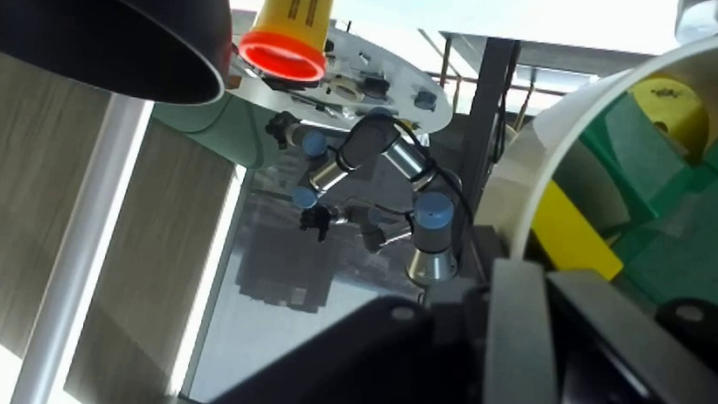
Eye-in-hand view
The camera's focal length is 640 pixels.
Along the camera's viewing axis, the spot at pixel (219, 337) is 4.00 metres out.
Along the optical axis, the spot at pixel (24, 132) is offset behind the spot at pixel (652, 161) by 2.25 metres.
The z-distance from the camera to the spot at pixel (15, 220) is 2.47 metres.
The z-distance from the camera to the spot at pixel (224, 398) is 0.10 metres.
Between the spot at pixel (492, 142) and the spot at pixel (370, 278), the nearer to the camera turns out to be the spot at pixel (492, 142).
